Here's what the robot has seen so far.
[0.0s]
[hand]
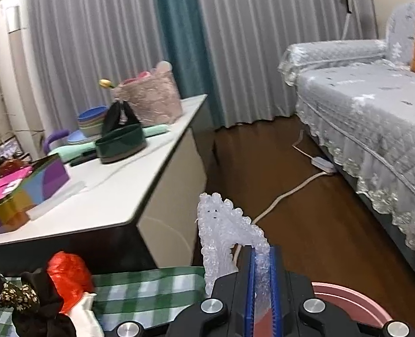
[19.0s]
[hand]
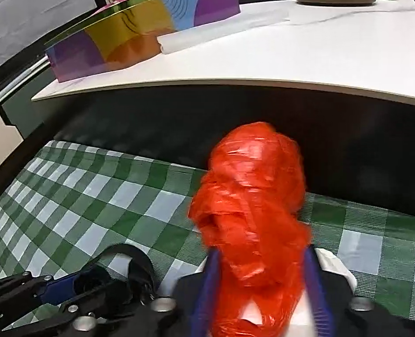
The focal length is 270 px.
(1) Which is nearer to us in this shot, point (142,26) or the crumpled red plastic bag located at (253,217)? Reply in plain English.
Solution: For point (142,26) versus the crumpled red plastic bag located at (253,217), closer to the camera is the crumpled red plastic bag located at (253,217).
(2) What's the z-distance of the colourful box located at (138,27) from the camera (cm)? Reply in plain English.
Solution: The depth of the colourful box located at (138,27) is 25.9cm.
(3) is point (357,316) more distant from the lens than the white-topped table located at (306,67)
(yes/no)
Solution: No
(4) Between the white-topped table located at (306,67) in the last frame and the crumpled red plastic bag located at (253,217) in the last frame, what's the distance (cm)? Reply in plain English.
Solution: The white-topped table located at (306,67) in the last frame and the crumpled red plastic bag located at (253,217) in the last frame are 10.7cm apart.
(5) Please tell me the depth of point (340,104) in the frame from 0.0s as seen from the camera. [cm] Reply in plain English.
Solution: The z-distance from the camera to point (340,104) in the frame from 0.0s is 82.3cm.
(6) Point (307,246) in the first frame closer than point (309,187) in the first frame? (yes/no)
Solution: Yes
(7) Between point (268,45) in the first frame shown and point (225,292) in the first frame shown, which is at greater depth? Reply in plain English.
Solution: Comparing point (225,292) in the first frame shown and point (268,45) in the first frame shown, the more distant object is point (268,45) in the first frame shown.
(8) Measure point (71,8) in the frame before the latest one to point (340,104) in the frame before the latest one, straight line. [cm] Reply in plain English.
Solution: The distance from point (71,8) in the frame before the latest one to point (340,104) in the frame before the latest one is 233.6cm.
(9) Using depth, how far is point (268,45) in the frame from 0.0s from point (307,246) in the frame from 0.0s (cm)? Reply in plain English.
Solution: Measured point to point, point (268,45) in the frame from 0.0s and point (307,246) in the frame from 0.0s are 168.5cm apart.
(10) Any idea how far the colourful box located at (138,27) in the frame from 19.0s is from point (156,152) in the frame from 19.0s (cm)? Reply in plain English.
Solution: The distance from the colourful box located at (138,27) in the frame from 19.0s to point (156,152) in the frame from 19.0s is 13.8cm.
